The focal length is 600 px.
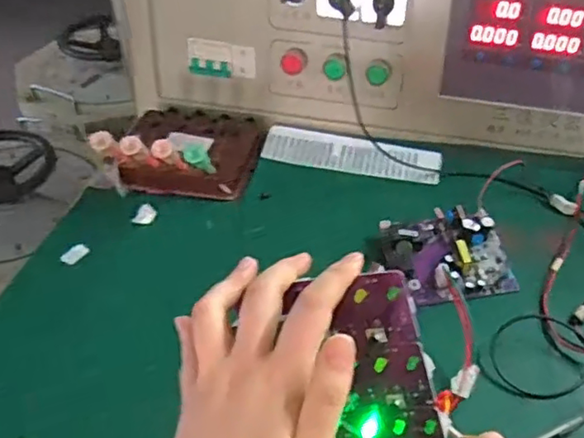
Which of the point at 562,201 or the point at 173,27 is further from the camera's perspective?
the point at 173,27

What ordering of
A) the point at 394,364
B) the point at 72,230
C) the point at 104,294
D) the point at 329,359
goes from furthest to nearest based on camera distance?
1. the point at 72,230
2. the point at 104,294
3. the point at 394,364
4. the point at 329,359

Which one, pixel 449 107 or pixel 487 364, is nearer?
pixel 487 364

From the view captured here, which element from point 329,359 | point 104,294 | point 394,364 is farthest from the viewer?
point 104,294

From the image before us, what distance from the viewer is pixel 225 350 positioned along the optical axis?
33.6 centimetres

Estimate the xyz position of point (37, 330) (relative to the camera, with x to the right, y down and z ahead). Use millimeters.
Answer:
(-213, 96, 567)

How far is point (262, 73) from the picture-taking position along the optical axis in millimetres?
720

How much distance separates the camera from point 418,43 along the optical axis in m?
0.651

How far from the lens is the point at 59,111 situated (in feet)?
3.716

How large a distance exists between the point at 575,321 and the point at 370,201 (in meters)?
0.254

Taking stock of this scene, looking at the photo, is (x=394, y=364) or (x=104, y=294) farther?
(x=104, y=294)

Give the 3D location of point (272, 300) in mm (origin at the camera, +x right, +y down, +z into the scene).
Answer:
(-10, 45, 343)

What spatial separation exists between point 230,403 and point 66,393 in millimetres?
262

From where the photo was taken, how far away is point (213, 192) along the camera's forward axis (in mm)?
663

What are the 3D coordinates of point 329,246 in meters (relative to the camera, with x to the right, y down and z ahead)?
(0.041, 0.028, 0.620)

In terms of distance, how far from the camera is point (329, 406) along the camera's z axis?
290 millimetres

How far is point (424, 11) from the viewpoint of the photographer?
63.2 centimetres

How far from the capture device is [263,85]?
0.727 meters

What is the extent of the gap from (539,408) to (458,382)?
0.241 feet

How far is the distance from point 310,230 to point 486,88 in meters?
0.255

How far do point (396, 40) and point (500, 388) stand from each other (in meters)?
0.389

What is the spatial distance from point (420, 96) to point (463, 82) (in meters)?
0.054

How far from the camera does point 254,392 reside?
1.027 feet
